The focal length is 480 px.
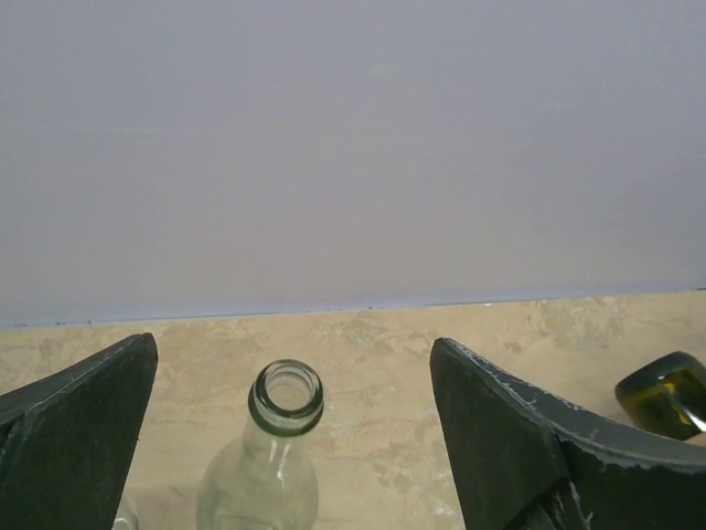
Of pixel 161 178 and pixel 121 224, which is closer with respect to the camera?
pixel 161 178

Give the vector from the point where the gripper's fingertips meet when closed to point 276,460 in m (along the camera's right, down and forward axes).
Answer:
(-0.017, 0.067, 0.074)

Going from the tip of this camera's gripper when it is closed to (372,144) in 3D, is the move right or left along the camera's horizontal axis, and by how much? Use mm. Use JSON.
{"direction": "right", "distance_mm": 36}

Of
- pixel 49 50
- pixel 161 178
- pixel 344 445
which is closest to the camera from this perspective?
pixel 49 50

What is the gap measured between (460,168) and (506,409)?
42.9 centimetres

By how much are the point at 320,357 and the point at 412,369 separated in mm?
111

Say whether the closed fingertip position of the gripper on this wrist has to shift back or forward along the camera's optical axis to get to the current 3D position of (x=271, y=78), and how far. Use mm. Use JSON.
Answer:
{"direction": "forward", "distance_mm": 226}

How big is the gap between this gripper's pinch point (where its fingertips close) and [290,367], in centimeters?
6.2

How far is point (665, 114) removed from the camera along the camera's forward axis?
506 mm

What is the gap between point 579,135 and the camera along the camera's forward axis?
0.50 m

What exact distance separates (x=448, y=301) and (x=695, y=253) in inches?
15.05

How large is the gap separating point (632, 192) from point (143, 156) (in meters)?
0.55

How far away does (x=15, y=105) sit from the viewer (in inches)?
13.18

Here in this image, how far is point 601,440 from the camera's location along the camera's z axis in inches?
2.89

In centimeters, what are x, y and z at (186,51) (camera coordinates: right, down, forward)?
(-12.3, -15.7, 34.1)

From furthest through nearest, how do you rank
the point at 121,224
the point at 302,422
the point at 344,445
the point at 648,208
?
1. the point at 648,208
2. the point at 344,445
3. the point at 121,224
4. the point at 302,422

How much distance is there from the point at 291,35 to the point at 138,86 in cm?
12.3

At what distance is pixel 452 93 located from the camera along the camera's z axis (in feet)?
1.39

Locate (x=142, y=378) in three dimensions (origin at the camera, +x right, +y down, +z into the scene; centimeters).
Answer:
(-6.1, 3.3, 13.2)

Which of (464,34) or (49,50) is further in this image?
(464,34)

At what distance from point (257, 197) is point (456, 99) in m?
0.20

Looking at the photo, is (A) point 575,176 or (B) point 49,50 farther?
(A) point 575,176

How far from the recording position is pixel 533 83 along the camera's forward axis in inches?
17.25

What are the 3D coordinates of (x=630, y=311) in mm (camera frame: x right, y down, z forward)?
(404, 69, 726)

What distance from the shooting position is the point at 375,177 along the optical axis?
475 mm

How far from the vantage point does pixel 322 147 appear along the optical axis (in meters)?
0.43

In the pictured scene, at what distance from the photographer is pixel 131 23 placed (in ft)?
1.04
